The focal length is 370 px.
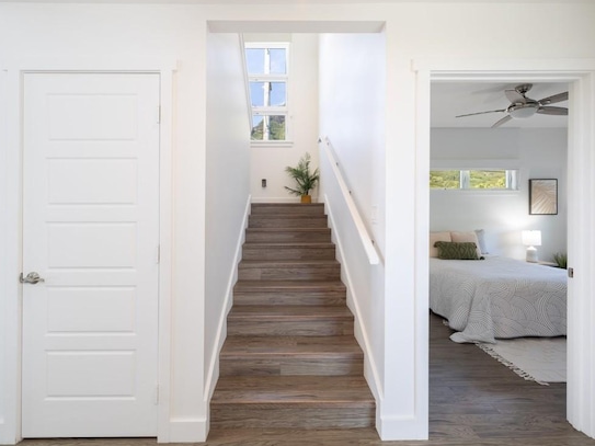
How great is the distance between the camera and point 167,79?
211 centimetres

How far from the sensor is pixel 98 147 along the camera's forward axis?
84.0 inches

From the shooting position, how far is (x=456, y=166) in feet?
20.0

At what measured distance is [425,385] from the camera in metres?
2.12

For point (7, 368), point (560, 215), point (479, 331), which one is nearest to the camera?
point (7, 368)

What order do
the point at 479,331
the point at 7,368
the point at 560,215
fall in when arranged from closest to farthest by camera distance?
the point at 7,368, the point at 479,331, the point at 560,215

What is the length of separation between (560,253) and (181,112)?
21.8 feet

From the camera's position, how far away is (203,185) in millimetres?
2137

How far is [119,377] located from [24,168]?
1305 mm

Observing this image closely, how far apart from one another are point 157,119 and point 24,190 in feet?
2.79

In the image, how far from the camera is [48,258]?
2124mm

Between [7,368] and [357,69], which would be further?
[357,69]

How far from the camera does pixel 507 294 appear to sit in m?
3.77

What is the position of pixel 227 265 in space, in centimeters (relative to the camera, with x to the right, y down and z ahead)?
(-55, 34, 294)

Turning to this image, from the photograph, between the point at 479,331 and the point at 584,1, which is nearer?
the point at 584,1

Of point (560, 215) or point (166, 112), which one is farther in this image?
point (560, 215)

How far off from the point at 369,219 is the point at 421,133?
2.13 ft

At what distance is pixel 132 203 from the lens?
7.00 feet

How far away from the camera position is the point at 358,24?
218 centimetres

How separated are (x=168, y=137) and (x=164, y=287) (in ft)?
2.78

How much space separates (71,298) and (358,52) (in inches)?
103

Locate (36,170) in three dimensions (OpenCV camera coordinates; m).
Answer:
(-1.48, -0.30, 2.13)

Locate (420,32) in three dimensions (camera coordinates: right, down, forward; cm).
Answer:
(70, -108, 214)
